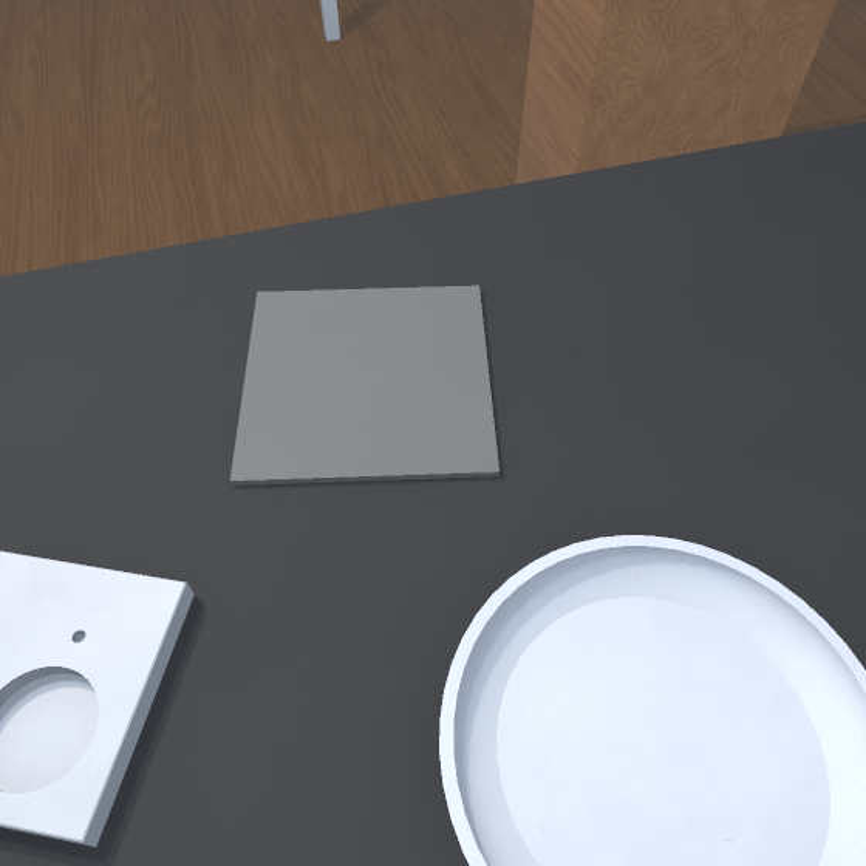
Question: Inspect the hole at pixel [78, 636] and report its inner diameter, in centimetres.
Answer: around 0.5 cm

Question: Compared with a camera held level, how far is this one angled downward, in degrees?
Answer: around 54 deg

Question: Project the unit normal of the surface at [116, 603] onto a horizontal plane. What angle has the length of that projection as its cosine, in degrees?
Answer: around 90 deg

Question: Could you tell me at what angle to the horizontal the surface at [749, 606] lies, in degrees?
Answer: around 34 deg

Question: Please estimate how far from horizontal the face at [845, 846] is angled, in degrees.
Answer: around 26 deg

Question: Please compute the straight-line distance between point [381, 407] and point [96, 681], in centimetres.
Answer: around 14.9 cm

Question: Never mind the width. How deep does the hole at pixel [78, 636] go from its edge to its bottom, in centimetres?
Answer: around 0.4 cm

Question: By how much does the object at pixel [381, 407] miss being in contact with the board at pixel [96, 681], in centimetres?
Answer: around 4.7 cm

